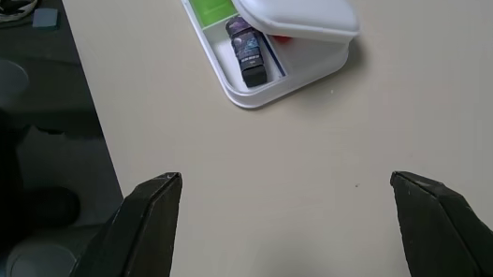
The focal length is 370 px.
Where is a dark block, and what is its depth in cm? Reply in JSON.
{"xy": [247, 42], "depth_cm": 24.2}
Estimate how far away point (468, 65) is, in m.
0.23
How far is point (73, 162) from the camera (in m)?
1.04
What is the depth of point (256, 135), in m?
0.23
